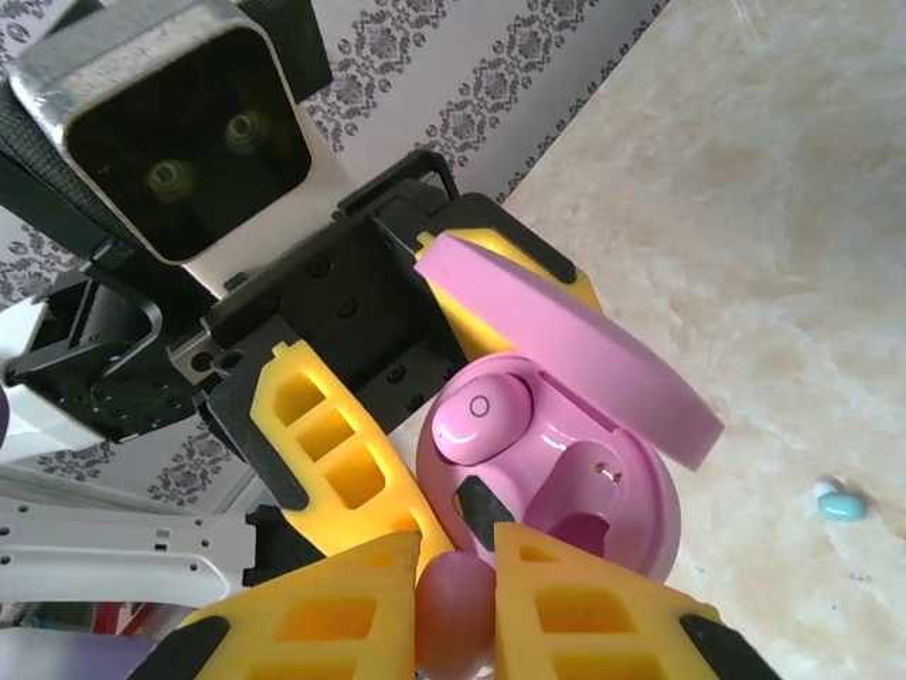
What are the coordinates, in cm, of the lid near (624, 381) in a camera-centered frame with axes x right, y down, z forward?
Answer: (2.1, 0.4, 6.9)
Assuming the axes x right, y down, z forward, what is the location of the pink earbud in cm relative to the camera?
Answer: (0.6, 1.4, 10.6)
